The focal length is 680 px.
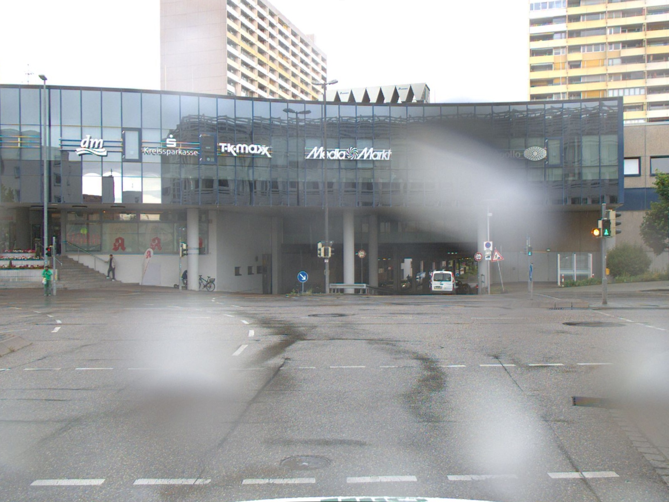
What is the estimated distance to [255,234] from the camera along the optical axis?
56434mm

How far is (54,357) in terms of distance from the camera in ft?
35.3

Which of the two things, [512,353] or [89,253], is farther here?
[89,253]

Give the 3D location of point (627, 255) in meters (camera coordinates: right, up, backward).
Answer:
(19.91, -0.28, -45.75)

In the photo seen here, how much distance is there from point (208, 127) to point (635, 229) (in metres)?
33.2

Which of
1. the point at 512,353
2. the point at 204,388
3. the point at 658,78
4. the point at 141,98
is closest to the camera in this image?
the point at 658,78

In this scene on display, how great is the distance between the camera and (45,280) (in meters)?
38.4

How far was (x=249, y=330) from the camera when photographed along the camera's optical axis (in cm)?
1522

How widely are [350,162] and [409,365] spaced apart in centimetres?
3837

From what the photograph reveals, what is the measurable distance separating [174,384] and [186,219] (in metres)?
42.5

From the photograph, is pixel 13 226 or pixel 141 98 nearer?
pixel 141 98

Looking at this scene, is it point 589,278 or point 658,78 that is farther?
point 589,278

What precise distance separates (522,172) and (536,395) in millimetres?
39024

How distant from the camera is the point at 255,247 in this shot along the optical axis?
56.4m

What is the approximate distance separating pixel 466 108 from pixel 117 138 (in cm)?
2367

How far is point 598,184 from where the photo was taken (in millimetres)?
46280

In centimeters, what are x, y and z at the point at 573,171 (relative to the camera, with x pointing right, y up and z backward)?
(1849, 585, -5211)

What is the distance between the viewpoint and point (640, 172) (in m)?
52.3

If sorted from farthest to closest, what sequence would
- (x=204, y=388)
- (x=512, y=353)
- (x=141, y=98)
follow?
1. (x=141, y=98)
2. (x=512, y=353)
3. (x=204, y=388)

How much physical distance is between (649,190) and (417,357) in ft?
158

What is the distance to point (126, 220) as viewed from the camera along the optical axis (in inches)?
1951

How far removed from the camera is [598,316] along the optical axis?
1736 cm

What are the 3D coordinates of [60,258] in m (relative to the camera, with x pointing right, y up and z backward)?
(-18.67, -0.49, -46.08)
